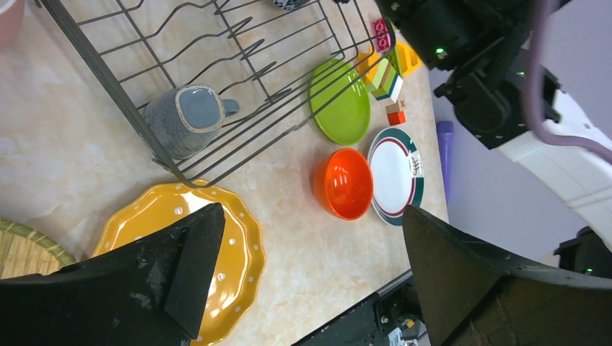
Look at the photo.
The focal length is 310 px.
Input: If something struck the grey printed ceramic mug on its left as seen in the photo, would the grey printed ceramic mug move toward the edge or the middle of the frame?
Output: the middle
Input: The grey printed ceramic mug would fall on which page of a book spread, right or left, if the image is printed mirrored?
Output: right
Input: For a grab at the centre of this view, which way should the robot correct to get the dotted yellow plate at 169,201, right or left?
Output: left
